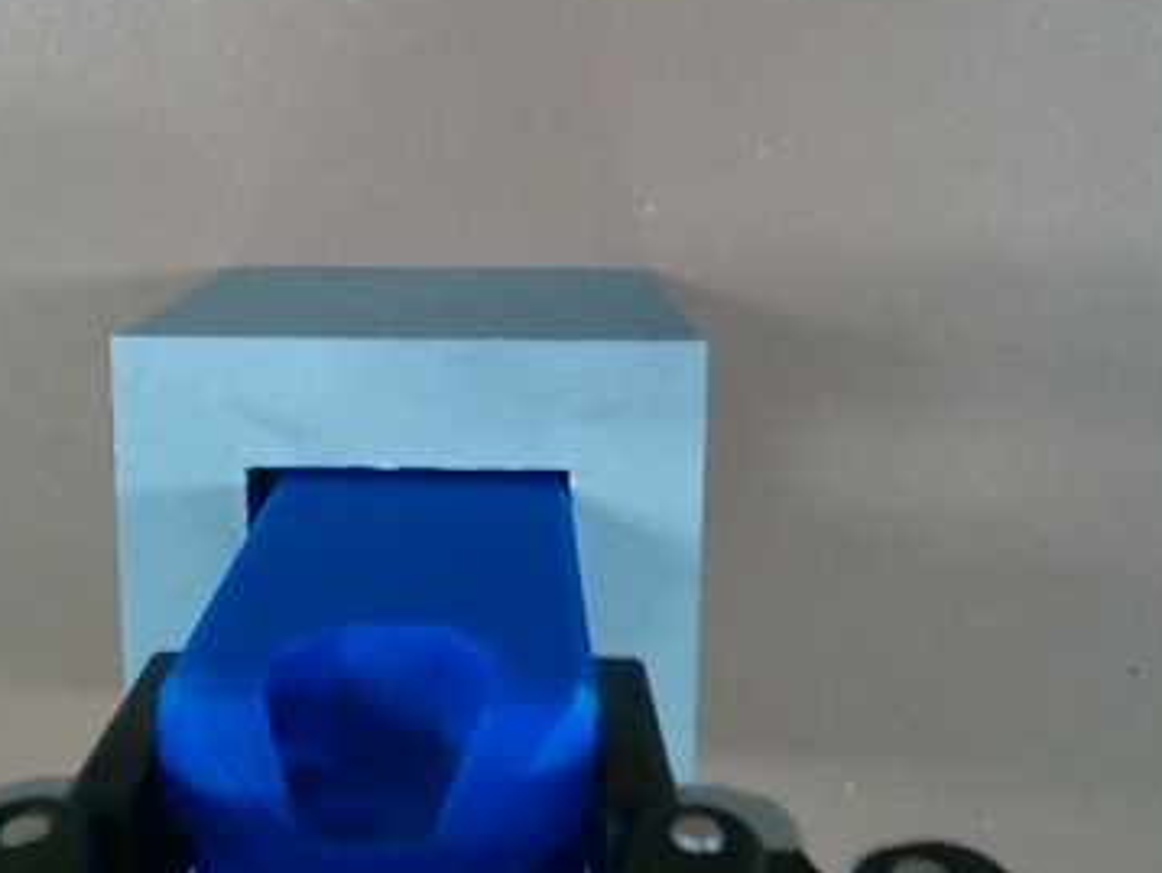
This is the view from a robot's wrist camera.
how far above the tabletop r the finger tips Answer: The tips are 11.3 centimetres up.
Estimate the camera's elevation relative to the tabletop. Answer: It's 26.0 centimetres up.
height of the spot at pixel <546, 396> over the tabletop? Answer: Its height is 8.0 centimetres.
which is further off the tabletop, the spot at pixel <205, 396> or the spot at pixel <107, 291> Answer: It's the spot at pixel <205, 396>.
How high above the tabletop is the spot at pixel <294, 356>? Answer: It's 8.0 centimetres up.
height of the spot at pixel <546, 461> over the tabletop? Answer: Its height is 8.0 centimetres.
